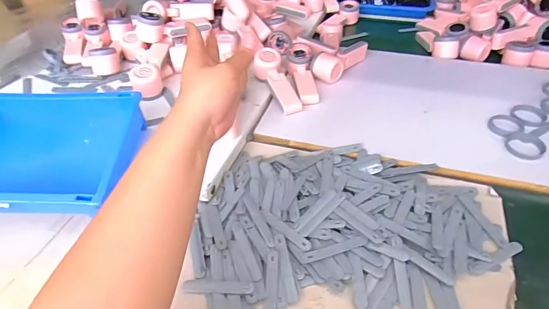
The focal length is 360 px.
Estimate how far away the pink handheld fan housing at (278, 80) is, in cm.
73.4
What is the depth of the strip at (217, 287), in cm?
46.0
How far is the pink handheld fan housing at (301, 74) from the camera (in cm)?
76.9
